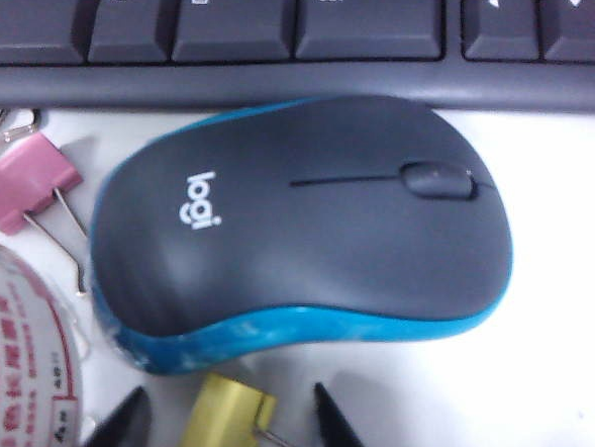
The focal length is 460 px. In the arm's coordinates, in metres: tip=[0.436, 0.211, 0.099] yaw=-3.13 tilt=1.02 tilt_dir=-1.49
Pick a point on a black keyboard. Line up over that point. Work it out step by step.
Black keyboard: at (253, 31)
Where the gripper would land: (234, 390)
Gap right in the picture ≈ 0.002 m
Gap up in the picture ≈ 0.088 m
Picture right, in the arm's axes = (cos(yaw), sin(yaw)) = (cos(-3.13), sin(-3.13)) = (-1.000, -0.012)
Picture up, in the arm's axes = (-sin(yaw), cos(yaw)) = (0.012, -1.000)
Move = gap right × picture right + gap up × picture up = 0.002 × (-1.000, -0.012) + 0.088 × (0.012, -1.000) = (-0.001, -0.088) m
Goal = tip + move = (0.436, 0.211) + (-0.001, -0.088) = (0.435, 0.123) m
Distance to move = √((-0.001)² + (-0.088)²) = 0.088 m
Lined up before moving (within 0.02 m)? 0.088 ≥ 0.02, so no
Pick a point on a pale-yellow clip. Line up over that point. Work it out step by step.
Pale-yellow clip: at (226, 416)
Where the gripper would land: (234, 390)
Gap right in the picture ≈ -0.001 m
Gap up in the picture ≈ -0.005 m
Picture right, in the arm's axes = (cos(yaw), sin(yaw)) = (cos(-3.13), sin(-3.13)) = (-1.000, -0.012)
Picture up, in the arm's axes = (-sin(yaw), cos(yaw)) = (0.012, -1.000)
Move = gap right × picture right + gap up × picture up = -0.001 × (-1.000, -0.012) + (-0.005) × (0.012, -1.000) = (0.001, 0.005) m
Goal = tip + move = (0.436, 0.211) + (0.001, 0.005) = (0.437, 0.216) m
Distance to move = √(0.001² + 0.005²) = 0.005 m
Lined up before moving (within 0.02 m)? 0.005 < 0.02, so yes
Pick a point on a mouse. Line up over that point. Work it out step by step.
Mouse: at (302, 234)
Where the gripper would land: (234, 390)
Gap right in the picture ≈ 0.016 m
Gap up in the picture ≈ 0.025 m
Picture right, in the arm's axes = (cos(yaw), sin(yaw)) = (cos(-3.13), sin(-3.13)) = (-1.000, -0.012)
Picture up, in the arm's axes = (-sin(yaw), cos(yaw)) = (0.012, -1.000)
Move = gap right × picture right + gap up × picture up = 0.016 × (-1.000, -0.012) + 0.025 × (0.012, -1.000) = (-0.016, -0.025) m
Goal = tip + move = (0.436, 0.211) + (-0.016, -0.025) = (0.420, 0.186) m
Distance to move = √((-0.016)² + (-0.025)²) = 0.030 m
Lined up before moving (within 0.02 m)? 0.030 ≥ 0.02, so no
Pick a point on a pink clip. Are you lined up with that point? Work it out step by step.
Pink clip: at (22, 183)
Where the gripper would land: (234, 390)
Gap right in the picture ≈ -0.063 m
Gap up in the picture ≈ 0.053 m
Picture right, in the arm's axes = (cos(yaw), sin(yaw)) = (cos(-3.13), sin(-3.13)) = (-1.000, -0.012)
Picture up, in the arm's axes = (-sin(yaw), cos(yaw)) = (0.012, -1.000)
Move = gap right × picture right + gap up × picture up = -0.063 × (-1.000, -0.012) + 0.053 × (0.012, -1.000) = (0.064, -0.052) m
Goal = tip + move = (0.436, 0.211) + (0.064, -0.052) = (0.500, 0.159) m
Distance to move = √(0.064² + (-0.052)²) = 0.082 m
Lined up (within 0.02 m)? 0.082 ≥ 0.02, so no
